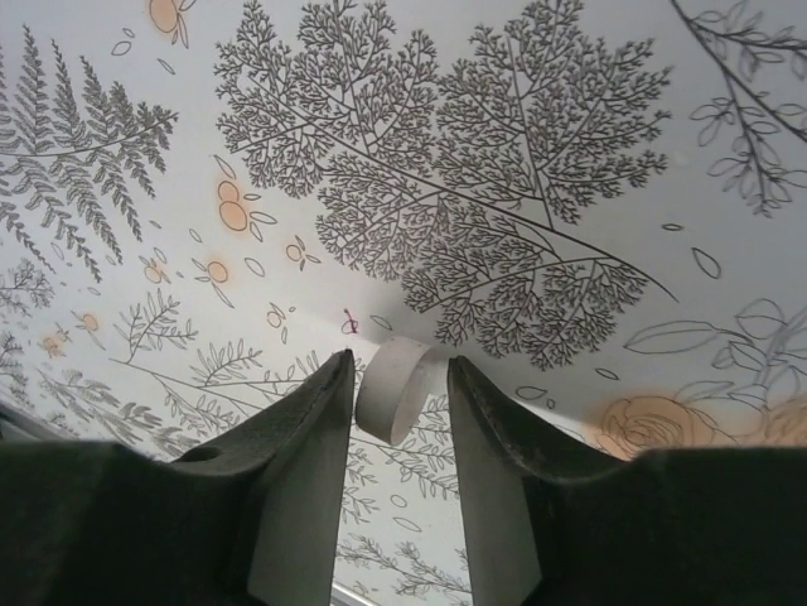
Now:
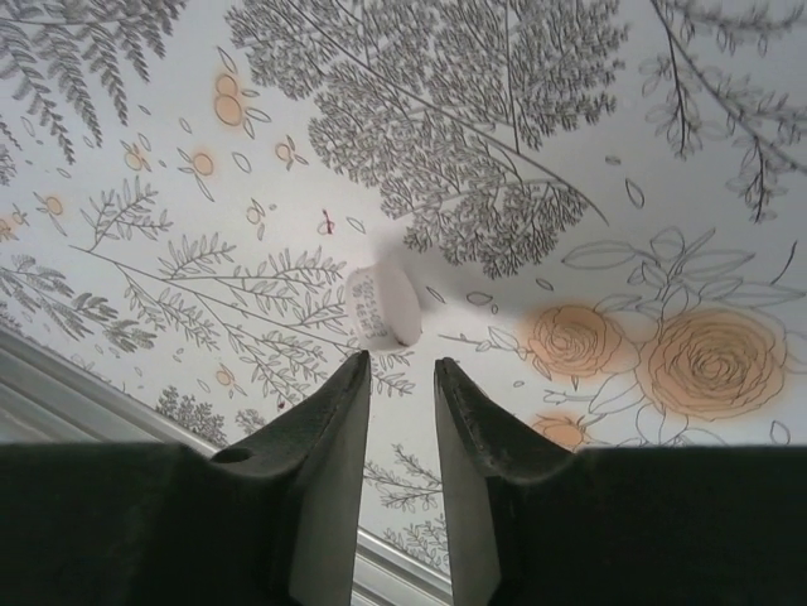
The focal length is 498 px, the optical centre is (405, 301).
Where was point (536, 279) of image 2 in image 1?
[596, 368]
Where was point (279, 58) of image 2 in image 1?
[274, 158]
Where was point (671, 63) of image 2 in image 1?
[732, 104]
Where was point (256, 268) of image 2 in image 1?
[285, 372]
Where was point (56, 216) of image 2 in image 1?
[93, 332]
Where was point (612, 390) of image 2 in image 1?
hidden
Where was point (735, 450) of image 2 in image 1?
on the gripper
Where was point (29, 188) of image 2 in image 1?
[67, 308]
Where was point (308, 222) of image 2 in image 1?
[330, 323]
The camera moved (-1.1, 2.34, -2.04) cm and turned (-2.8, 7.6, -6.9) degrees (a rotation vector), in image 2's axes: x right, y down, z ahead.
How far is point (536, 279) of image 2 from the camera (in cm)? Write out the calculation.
In image 1: (596, 368)
Lens distortion: small
Corrected for the turn = (596, 368) rotated by (2.8, -7.6, 6.9) degrees = (515, 359)
Shift in y = 359 - 279 = 80 px
Pixels from centre = 359 - 301 = 58 px
Depth = (focal length * move down - pixels from centre * move ahead) / shift = (498 * 2.34 - 58 * (-2.04)) / 80 = (1165.32 - (-118.32)) / 80 = 1283.64 / 80 = 16.0 cm
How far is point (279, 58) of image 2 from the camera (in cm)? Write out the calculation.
In image 1: (274, 158)
Lens distortion: small
Corrected for the turn = (274, 158) rotated by (2.8, -7.6, 6.9) degrees = (219, 105)
Shift in x = 219 - 279 = -60 px
Pixels from centre = 219 - 405 = -186 px
Depth = (focal length * move right - pixels from centre * move ahead) / shift = (498 * (-1.1) - (-186) * (-2.04)) / (-60) = (-547.8 - 379.44) / (-60) = -927.24 / (-60) = 15.5 cm
